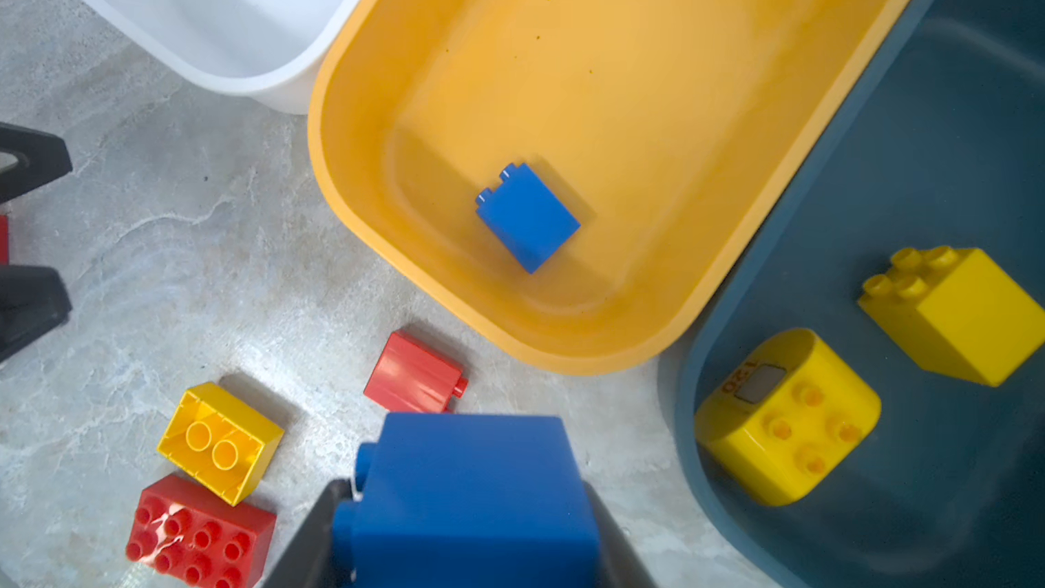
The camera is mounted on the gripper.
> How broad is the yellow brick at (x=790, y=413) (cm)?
5.9 centimeters
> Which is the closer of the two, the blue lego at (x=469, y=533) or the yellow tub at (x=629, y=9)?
the blue lego
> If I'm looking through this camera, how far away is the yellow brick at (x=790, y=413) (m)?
0.175 meters
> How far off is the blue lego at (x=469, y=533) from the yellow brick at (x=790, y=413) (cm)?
16.3 centimeters
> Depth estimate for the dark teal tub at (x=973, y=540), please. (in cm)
19.2 centimeters
